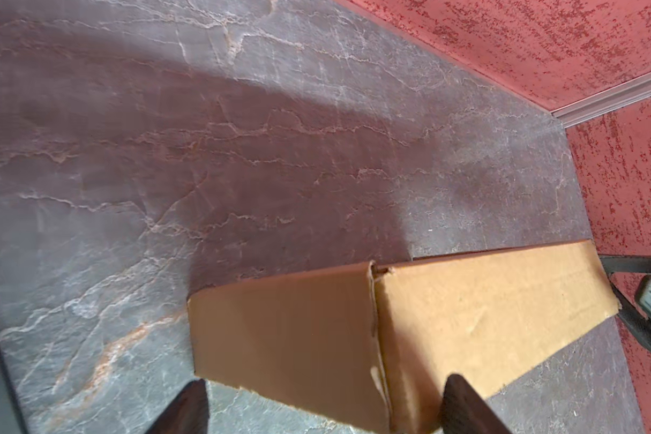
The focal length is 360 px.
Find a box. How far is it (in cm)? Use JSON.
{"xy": [347, 342], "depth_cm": 10.5}
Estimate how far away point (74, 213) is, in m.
0.177
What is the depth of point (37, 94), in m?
0.180
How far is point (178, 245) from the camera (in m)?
0.205
